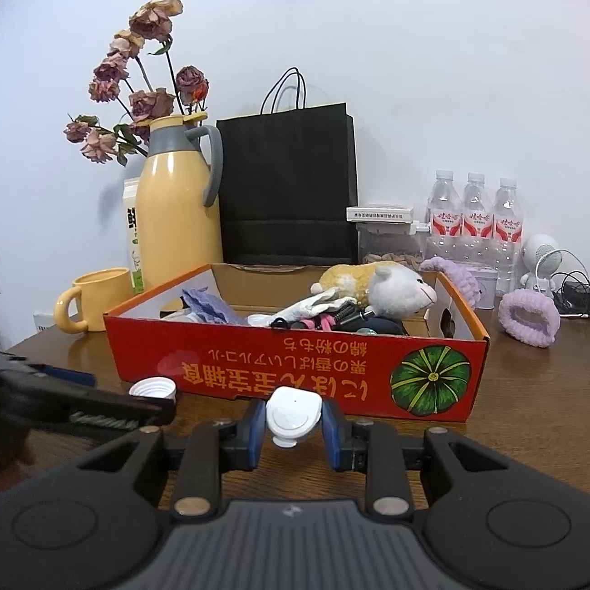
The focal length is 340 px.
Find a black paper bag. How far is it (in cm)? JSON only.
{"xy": [287, 186], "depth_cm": 54.6}
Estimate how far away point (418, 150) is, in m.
0.547
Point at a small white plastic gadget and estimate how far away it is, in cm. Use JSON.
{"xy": [292, 415], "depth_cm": 14.5}
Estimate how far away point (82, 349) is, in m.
0.390
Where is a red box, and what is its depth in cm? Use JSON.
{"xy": [292, 368], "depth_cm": 25.0}
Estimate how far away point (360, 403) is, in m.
0.249
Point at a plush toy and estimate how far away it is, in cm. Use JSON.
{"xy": [383, 285], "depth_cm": 28.7}
